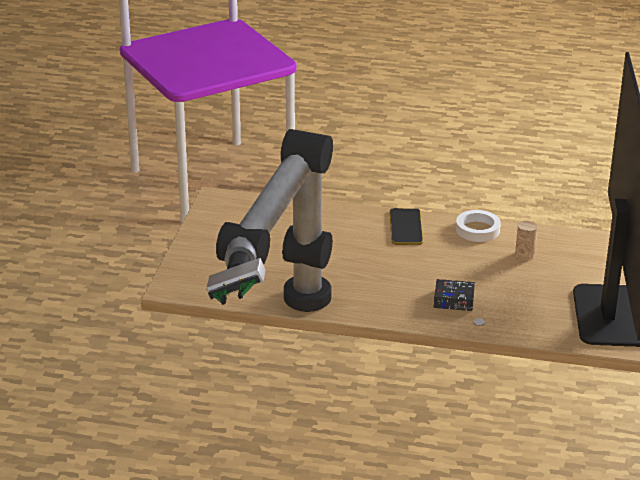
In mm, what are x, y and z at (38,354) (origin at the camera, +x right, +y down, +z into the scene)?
(-775, 315, 4099)

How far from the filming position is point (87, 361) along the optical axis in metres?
4.073

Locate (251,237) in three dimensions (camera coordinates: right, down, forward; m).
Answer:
(-0.137, -0.005, 2.978)

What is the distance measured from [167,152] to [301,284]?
1944mm

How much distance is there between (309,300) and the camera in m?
3.214

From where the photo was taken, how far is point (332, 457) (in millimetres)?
3744

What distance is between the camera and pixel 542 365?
13.353ft

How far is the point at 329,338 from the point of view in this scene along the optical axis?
13.678 ft

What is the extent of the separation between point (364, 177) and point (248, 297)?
5.610ft

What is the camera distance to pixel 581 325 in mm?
3180

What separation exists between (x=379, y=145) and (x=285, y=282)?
1908mm

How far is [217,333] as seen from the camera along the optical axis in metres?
4.186

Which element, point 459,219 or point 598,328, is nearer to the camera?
point 598,328

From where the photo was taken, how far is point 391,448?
377.4 cm

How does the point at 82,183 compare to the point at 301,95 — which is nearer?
the point at 82,183

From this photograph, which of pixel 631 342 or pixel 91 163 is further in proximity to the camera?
pixel 91 163

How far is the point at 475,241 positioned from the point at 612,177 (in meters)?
0.358
